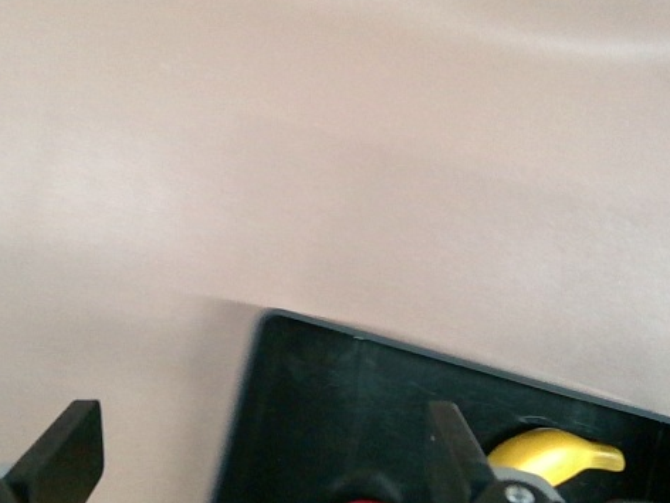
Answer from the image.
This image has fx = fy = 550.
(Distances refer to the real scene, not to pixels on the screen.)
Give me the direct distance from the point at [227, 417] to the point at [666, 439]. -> Around 33.3 cm.
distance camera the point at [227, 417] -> Around 44.4 cm.
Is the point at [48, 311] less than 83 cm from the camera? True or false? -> true
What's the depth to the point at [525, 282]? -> I'd say 44.3 cm.
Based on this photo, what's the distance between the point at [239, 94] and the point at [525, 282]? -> That's roughly 27.7 cm.
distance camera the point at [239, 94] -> 45.1 cm from the camera.
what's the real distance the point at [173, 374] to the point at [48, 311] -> Roughly 11.9 cm in a straight line.
